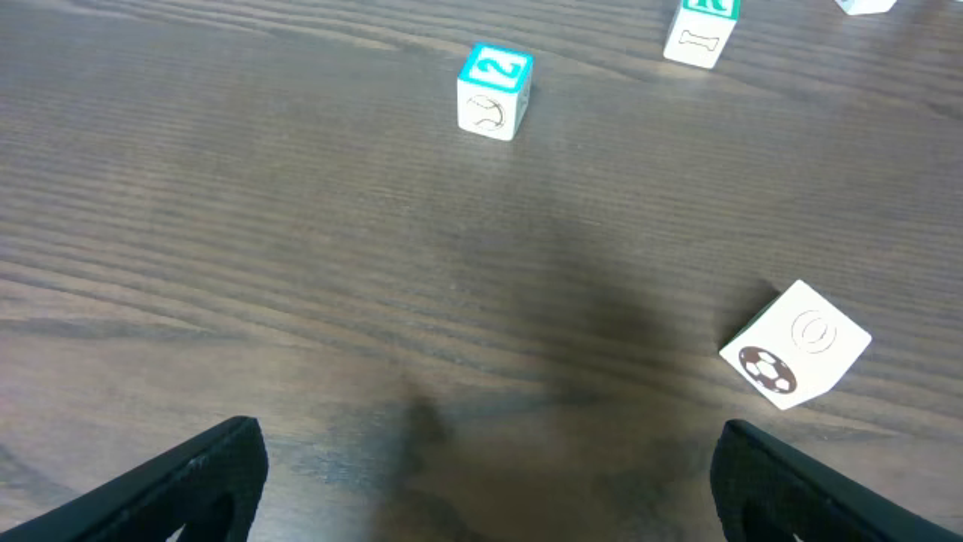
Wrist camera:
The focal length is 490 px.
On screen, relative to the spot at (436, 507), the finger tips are higher.
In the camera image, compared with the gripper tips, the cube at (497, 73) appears higher.
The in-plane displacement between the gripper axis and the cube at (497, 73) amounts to 0.2 in to the right and 2.2 in up.
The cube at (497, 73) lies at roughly 8.8 in from the camera.
